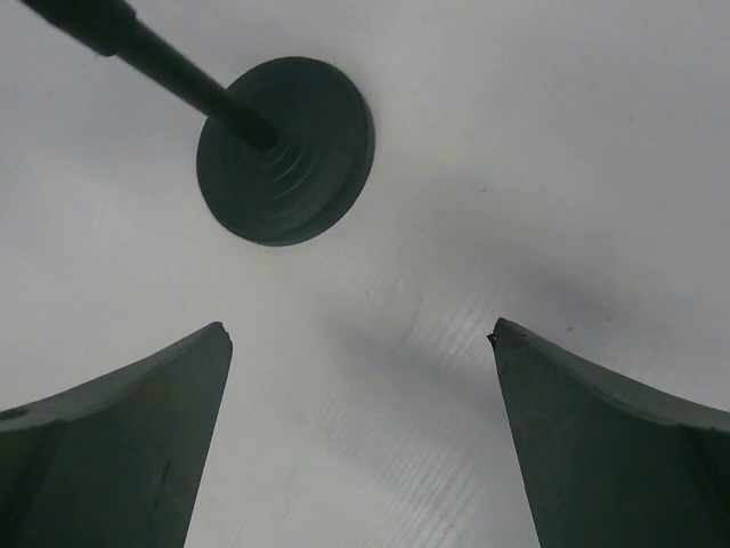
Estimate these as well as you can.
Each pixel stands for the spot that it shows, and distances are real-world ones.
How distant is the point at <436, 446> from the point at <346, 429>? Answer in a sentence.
Measured in 3D, the distance from the point at <346, 429> to the point at <436, 446> is 0.047 m.

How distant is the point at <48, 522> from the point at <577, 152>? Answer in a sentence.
Measured in 3D, the distance from the point at <577, 152> to the point at <48, 522> is 0.226 m.

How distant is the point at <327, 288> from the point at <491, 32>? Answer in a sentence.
Measured in 3D, the distance from the point at <491, 32> to the point at <327, 288> is 0.160 m.

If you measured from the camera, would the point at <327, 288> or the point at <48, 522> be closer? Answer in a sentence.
The point at <327, 288> and the point at <48, 522> differ in depth, and the closer of them is the point at <48, 522>.

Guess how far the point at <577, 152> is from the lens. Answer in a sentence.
Seen from the camera, the point at <577, 152> lies at a depth of 0.208 m.

